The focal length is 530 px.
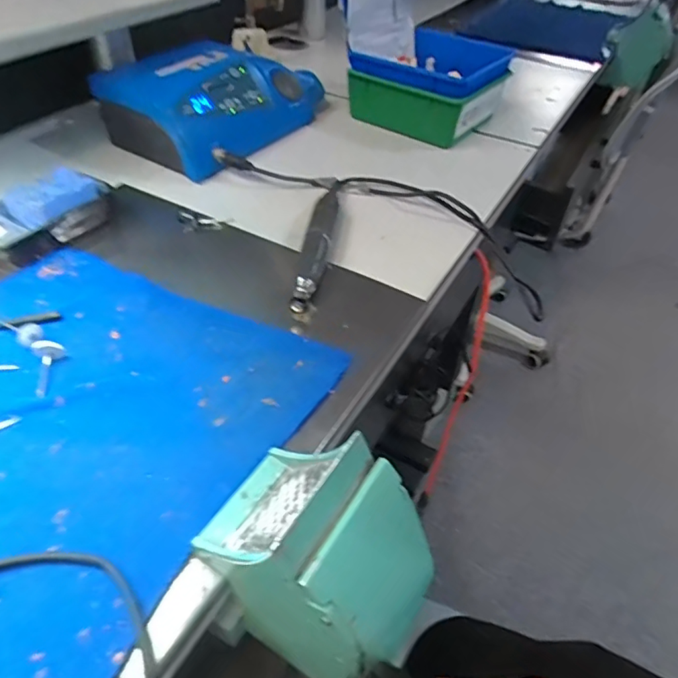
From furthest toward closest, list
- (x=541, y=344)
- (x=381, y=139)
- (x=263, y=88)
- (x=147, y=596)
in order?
(x=541, y=344) > (x=381, y=139) > (x=263, y=88) > (x=147, y=596)

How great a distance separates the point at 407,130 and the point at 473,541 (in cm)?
88.1

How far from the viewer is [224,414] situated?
358mm

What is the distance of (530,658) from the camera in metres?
0.456

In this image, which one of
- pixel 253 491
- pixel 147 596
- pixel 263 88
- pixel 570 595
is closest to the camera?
pixel 147 596

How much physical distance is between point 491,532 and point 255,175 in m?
0.969

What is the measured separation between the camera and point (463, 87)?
0.610 m

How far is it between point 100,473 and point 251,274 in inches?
9.07

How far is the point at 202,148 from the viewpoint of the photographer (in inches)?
22.62

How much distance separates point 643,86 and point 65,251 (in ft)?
4.430

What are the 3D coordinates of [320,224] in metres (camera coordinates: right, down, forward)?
(-0.017, -0.107, 0.494)

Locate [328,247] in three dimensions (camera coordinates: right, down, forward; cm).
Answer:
(-0.9, -8.4, 48.3)

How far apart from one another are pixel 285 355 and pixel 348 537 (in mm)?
177

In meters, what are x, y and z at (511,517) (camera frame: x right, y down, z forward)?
(0.403, 0.417, 1.236)

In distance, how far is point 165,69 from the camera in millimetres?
612

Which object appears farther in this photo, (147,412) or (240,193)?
(240,193)

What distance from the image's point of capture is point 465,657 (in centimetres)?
45.3

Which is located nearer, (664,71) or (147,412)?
(147,412)

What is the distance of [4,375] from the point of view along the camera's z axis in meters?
0.369

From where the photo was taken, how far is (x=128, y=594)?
27.1cm

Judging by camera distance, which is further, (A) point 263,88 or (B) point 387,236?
(A) point 263,88

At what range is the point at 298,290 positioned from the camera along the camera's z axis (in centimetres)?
43.0

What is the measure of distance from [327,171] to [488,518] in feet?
2.918
